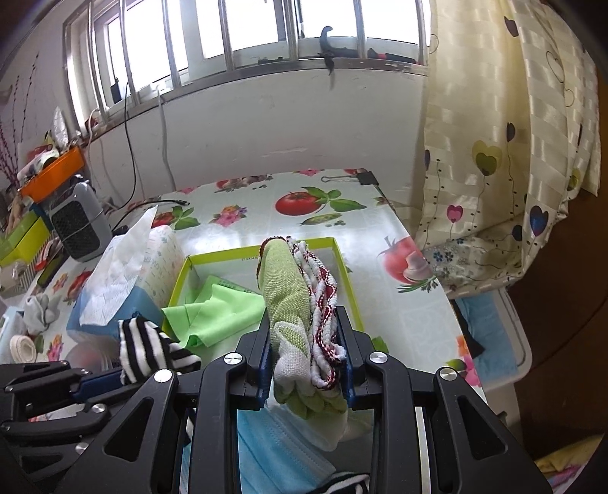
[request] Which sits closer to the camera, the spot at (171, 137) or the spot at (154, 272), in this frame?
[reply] The spot at (154, 272)
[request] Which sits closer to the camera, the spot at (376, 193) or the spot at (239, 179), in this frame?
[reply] The spot at (376, 193)
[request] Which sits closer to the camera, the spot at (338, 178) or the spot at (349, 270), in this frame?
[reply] The spot at (349, 270)
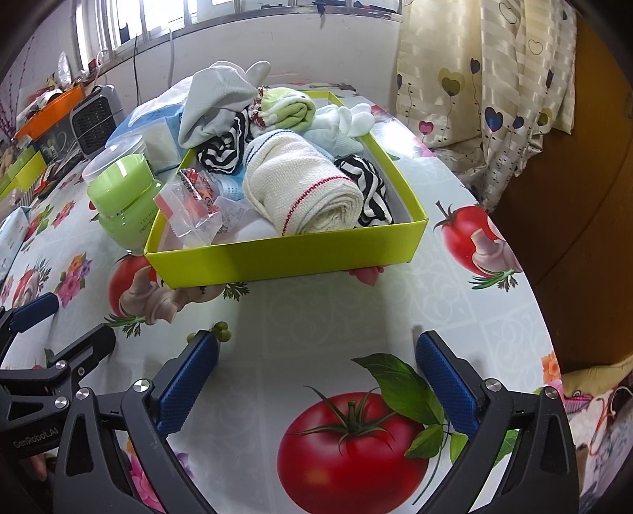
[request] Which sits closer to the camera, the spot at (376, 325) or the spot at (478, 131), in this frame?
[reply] The spot at (376, 325)
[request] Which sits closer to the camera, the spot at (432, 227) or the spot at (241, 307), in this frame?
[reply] The spot at (241, 307)
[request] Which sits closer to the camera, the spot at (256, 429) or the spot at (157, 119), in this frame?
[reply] The spot at (256, 429)
